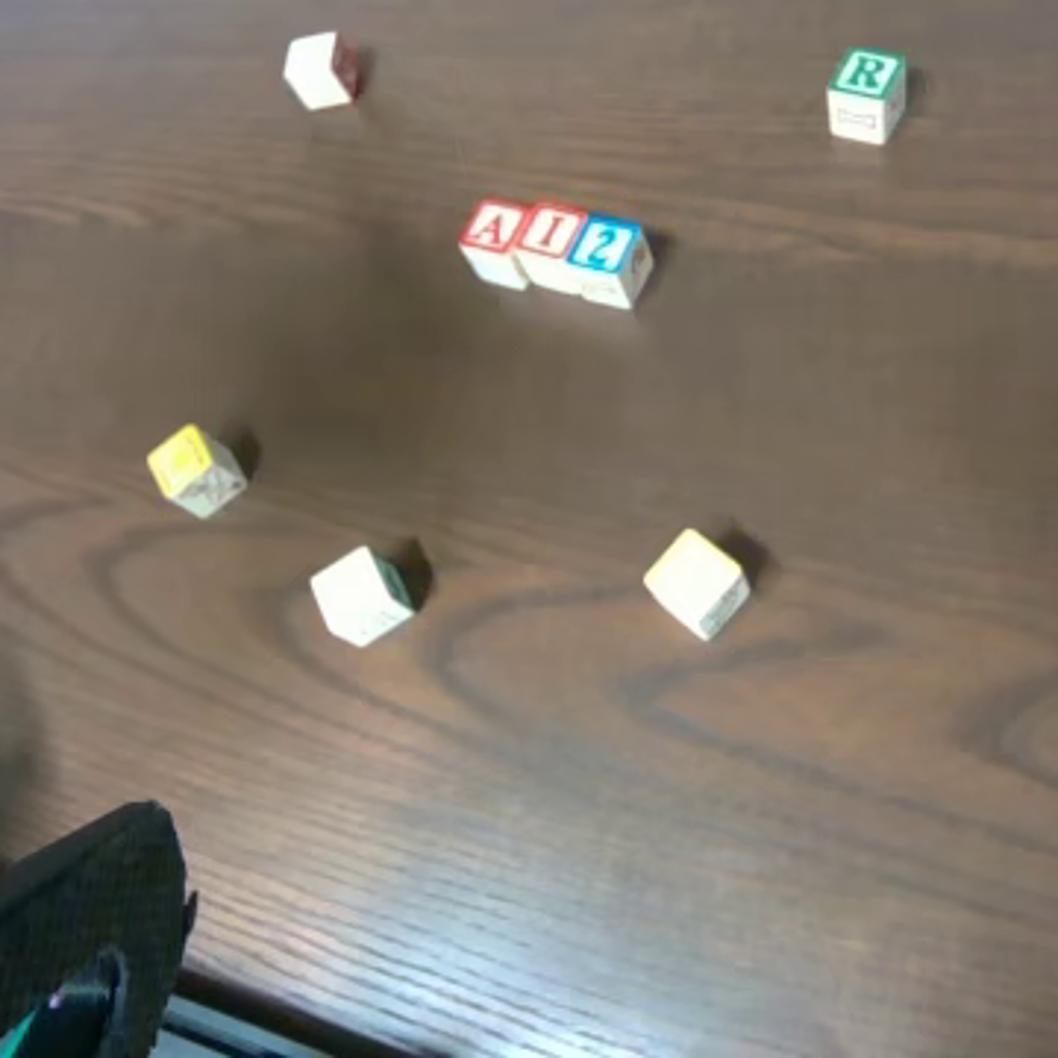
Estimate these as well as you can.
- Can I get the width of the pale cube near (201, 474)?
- The breadth of the pale cube near (201, 474) is about 0.044 meters.
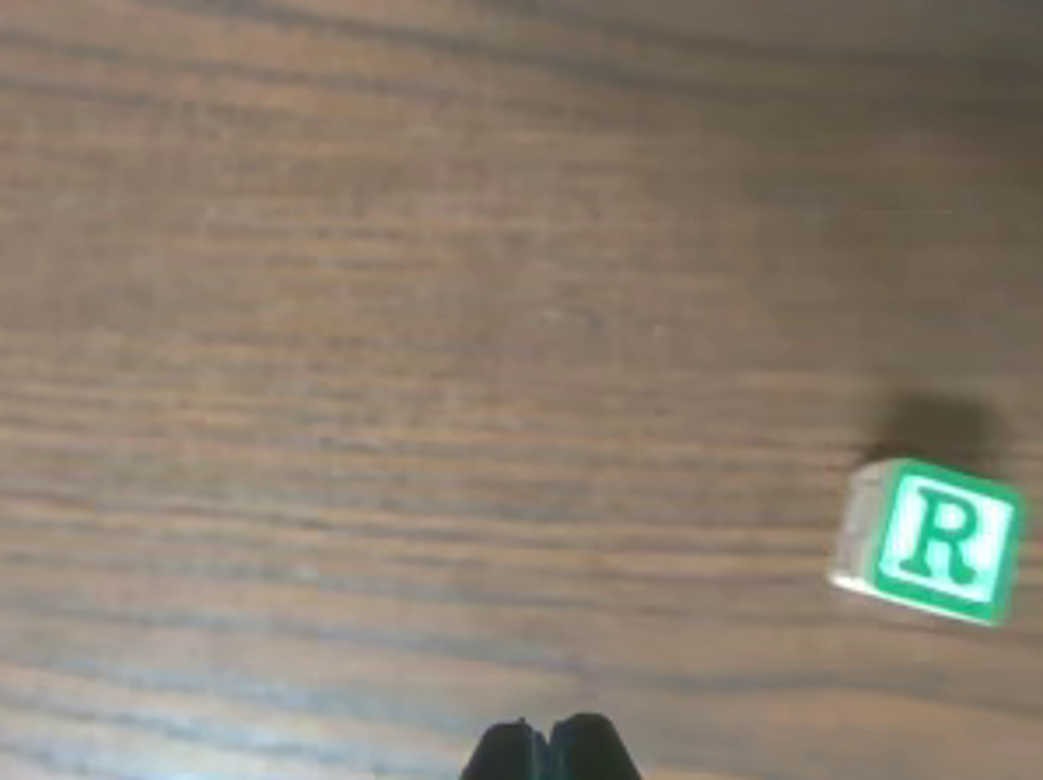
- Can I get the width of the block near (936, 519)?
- The breadth of the block near (936, 519) is about 0.037 meters.
